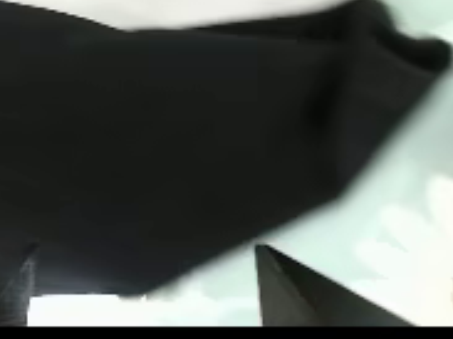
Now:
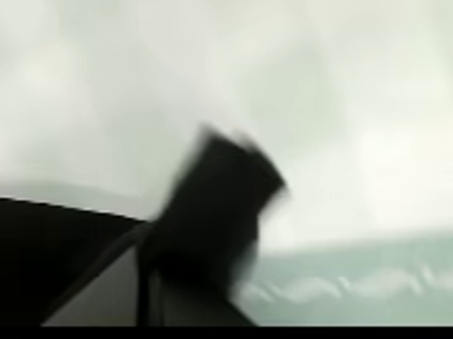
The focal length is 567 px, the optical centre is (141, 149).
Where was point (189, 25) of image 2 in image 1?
out of view
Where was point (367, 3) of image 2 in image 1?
out of view
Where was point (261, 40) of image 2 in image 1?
out of view
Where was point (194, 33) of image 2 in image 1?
out of view
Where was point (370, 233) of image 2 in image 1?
[316, 2]
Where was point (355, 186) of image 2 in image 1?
out of view
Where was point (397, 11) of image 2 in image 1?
out of view
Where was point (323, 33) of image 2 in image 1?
out of view
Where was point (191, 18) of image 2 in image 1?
out of view
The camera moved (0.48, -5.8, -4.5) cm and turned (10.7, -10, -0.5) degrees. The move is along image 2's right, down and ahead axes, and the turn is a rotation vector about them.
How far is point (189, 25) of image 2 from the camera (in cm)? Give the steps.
Same point in image 1: out of view, so can't triangulate
Depth ~ 28.7 cm
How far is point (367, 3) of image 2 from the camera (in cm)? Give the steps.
Same point in image 1: out of view, so can't triangulate
Depth ~ 24.4 cm
